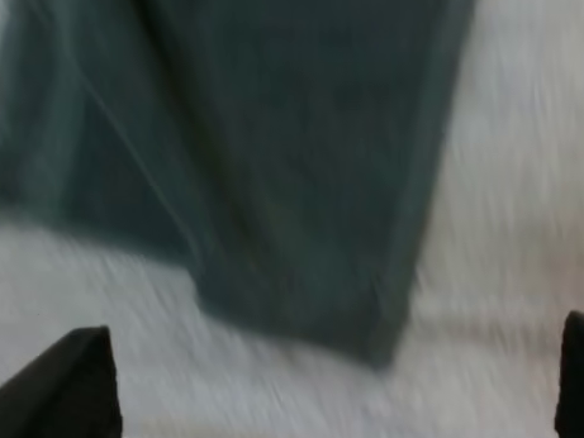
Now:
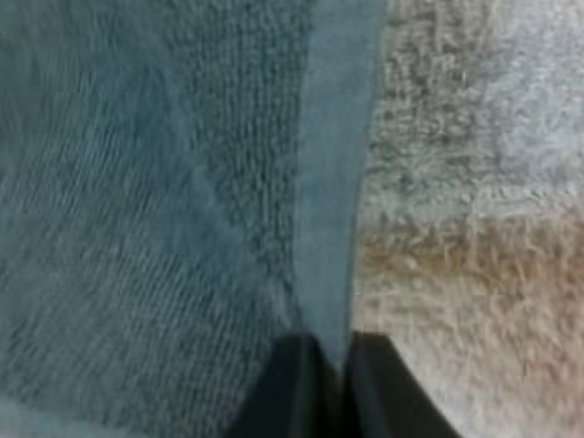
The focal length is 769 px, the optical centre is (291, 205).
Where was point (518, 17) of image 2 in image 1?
[519, 209]
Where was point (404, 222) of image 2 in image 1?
[444, 311]
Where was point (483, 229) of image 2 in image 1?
[488, 321]
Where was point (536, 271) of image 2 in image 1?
[515, 348]
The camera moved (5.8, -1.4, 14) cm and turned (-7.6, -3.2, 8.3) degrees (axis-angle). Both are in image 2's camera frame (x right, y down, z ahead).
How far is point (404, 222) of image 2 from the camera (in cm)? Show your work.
In image 1: (444, 311)
Lens distortion: small
With the camera's turn undone = (444, 311) rotated by (7.6, 3.2, -8.3) degrees = (494, 183)
Parallax in x = 494 - 404 = 90 px
Pixels from centre = 494 - 291 = 203 px
Depth = (focal length * move right - pixels from centre * move ahead) / parallax = (769 * 5.8 - 203 * 14) / 90 = (4460.2 - 2842) / 90 = 1618.2 / 90 = 18.0 cm
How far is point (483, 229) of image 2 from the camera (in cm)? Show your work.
In image 1: (488, 321)
Lens distortion: small
With the camera's turn undone = (488, 321) rotated by (7.6, 3.2, -8.3) degrees = (540, 187)
Parallax in x = 540 - 483 = 57 px
Pixels from centre = 540 - 291 = 249 px
Depth = (focal length * move right - pixels from centre * move ahead) / parallax = (769 * 5.8 - 249 * 14) / 57 = (4460.2 - 3486) / 57 = 974.2 / 57 = 17.1 cm
